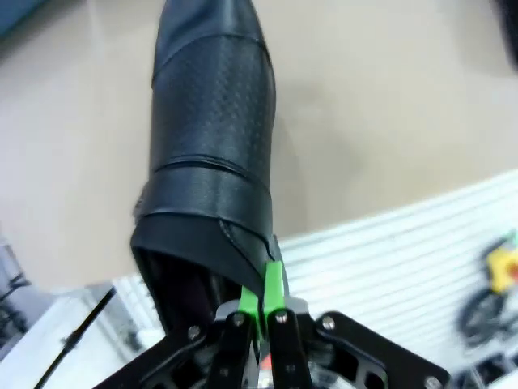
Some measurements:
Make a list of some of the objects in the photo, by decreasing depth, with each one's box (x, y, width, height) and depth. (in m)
- black object: [34, 288, 82, 101], 0.550 m
- black object: [459, 289, 48, 59], 0.490 m
- black object: [131, 0, 144, 332], 0.117 m
- black object: [96, 309, 353, 80], 0.090 m

